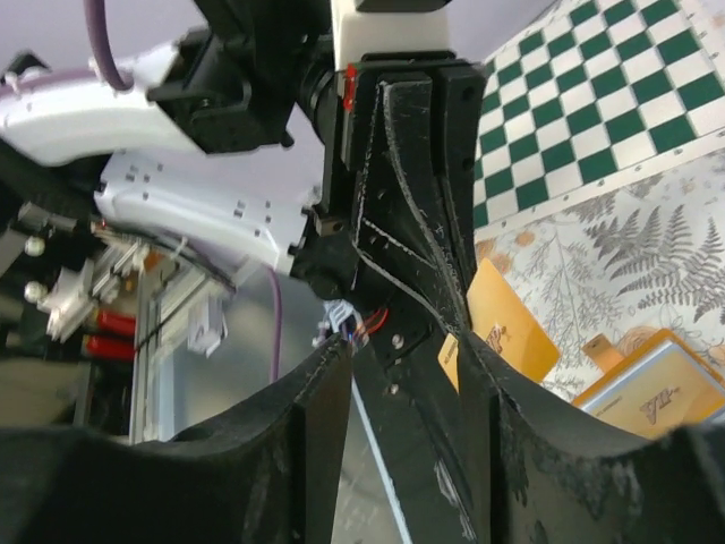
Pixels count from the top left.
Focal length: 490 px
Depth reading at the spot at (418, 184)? Roughly 22.0 cm.
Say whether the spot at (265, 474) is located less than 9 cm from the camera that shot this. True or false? True.
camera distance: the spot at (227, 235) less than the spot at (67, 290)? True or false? True.
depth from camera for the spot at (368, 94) Roughly 21.1 cm.
